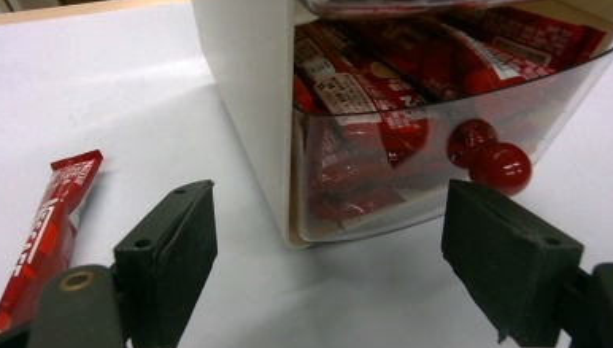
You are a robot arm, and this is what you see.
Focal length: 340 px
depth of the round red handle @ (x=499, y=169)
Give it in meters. It's 0.095m away.
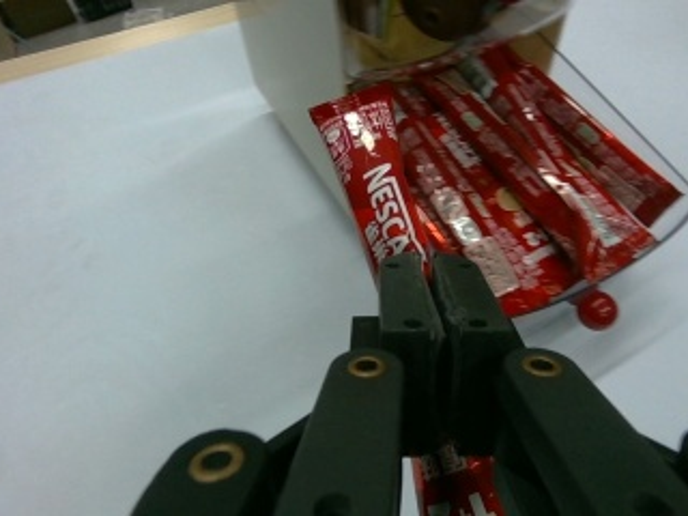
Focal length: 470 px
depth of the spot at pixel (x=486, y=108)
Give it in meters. It's 0.224m away.
